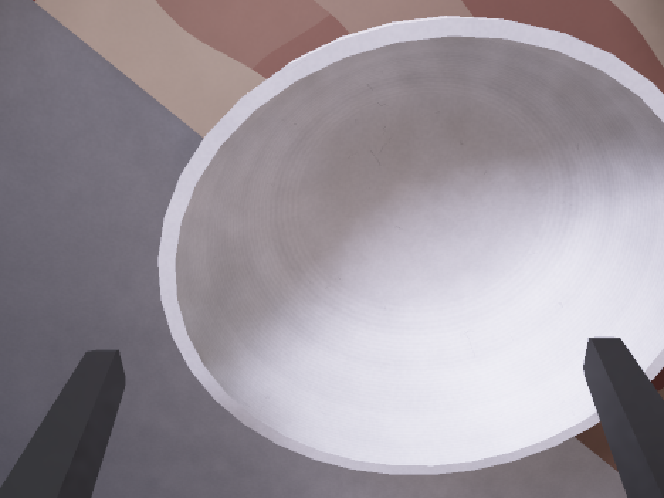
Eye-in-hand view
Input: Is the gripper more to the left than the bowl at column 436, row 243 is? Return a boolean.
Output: True
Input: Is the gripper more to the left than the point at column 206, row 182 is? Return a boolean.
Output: False
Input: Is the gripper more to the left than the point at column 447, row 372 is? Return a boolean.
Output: True
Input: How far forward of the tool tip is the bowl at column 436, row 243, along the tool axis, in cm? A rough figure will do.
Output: I'd say 4 cm.
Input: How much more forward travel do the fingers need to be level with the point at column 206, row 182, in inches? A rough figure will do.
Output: Looks like 1 in.
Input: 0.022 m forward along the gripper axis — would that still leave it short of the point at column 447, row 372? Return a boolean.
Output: True
